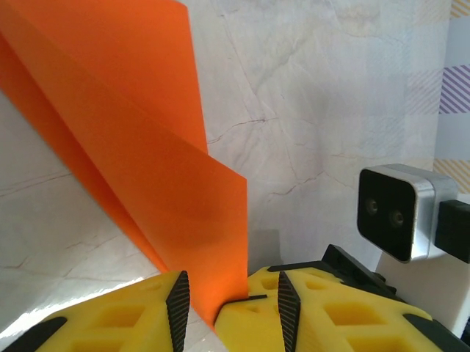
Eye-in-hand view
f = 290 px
end-effector offset to the orange paper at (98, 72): 5cm to the left; 6cm up; 4cm forward
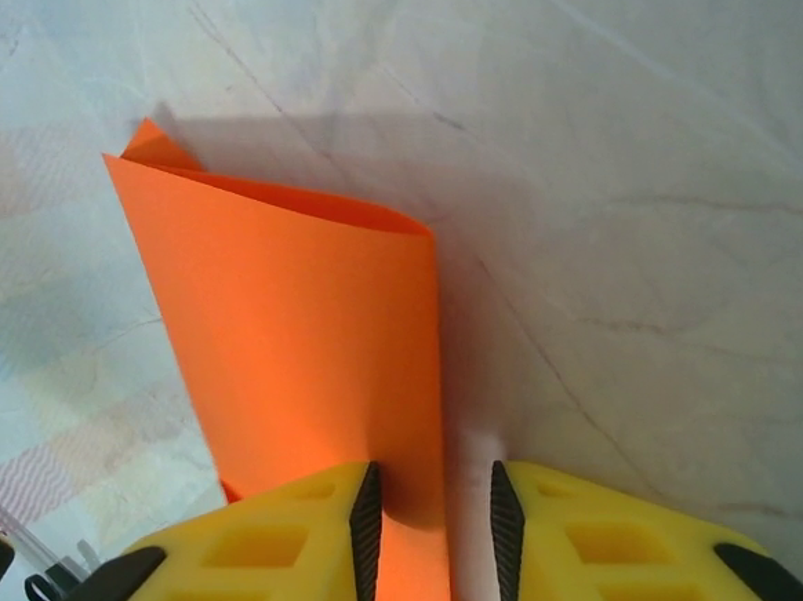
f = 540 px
end-effector offset to the orange paper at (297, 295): 3cm to the left; 3cm up; 2cm forward
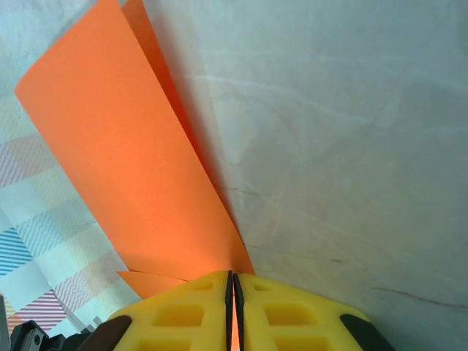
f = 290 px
end-effector offset to the orange paper at (93, 96): 5cm to the left; 5cm up; 3cm forward
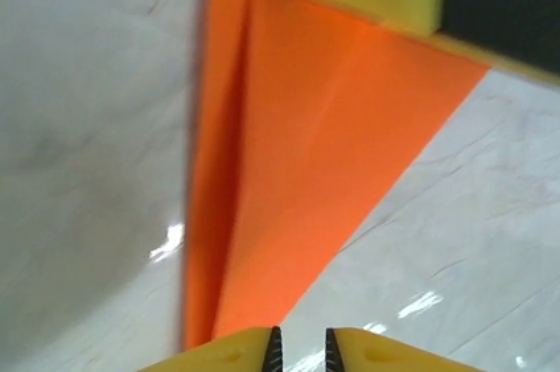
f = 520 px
end-effector offset to the orange paper at (322, 102): 1cm to the right; 3cm up; 5cm forward
